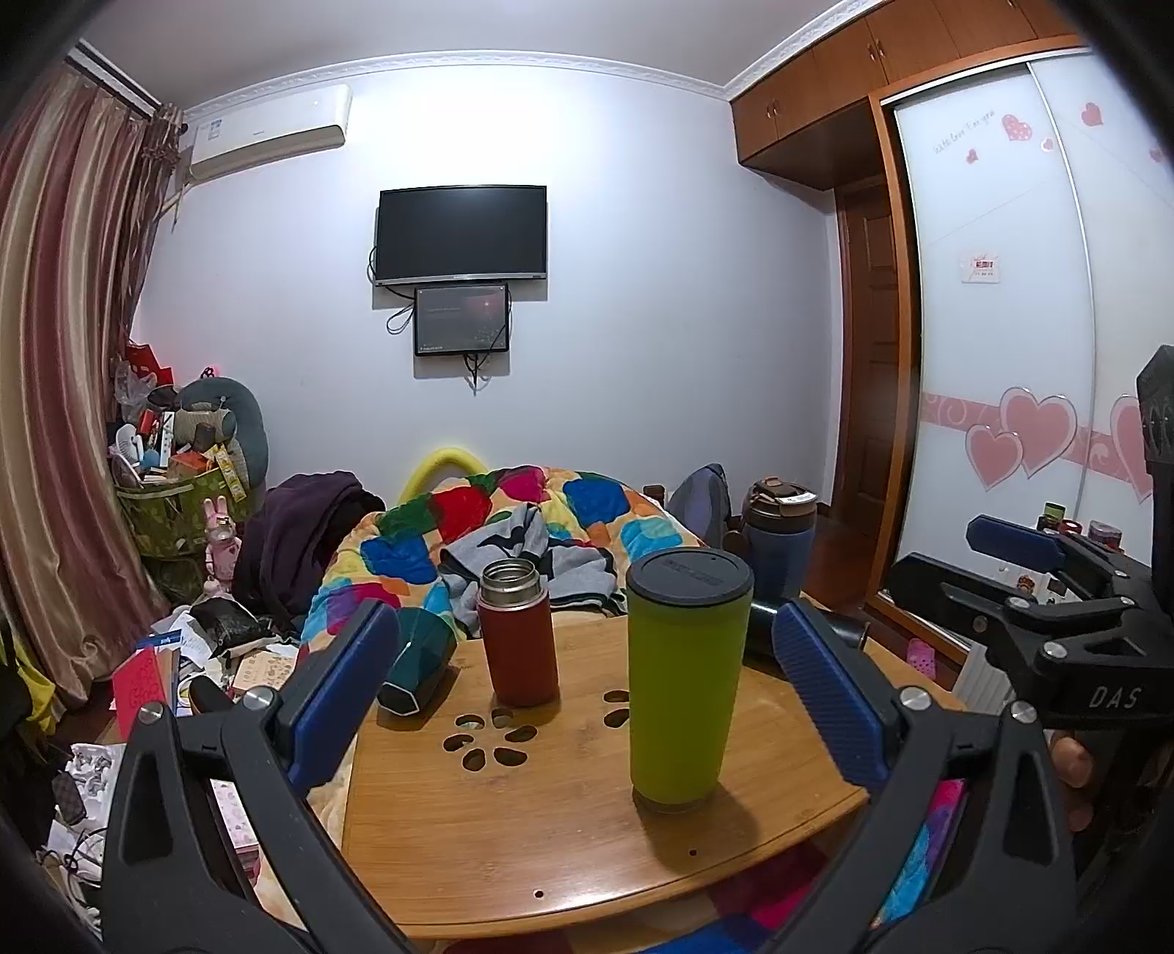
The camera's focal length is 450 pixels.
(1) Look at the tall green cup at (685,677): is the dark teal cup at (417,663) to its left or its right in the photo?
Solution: Left.
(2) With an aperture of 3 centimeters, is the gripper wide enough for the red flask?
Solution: Nope.
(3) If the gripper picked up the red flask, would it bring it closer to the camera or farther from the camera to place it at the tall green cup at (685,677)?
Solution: Closer.
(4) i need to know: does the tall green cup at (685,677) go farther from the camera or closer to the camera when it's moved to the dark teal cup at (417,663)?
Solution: Farther.
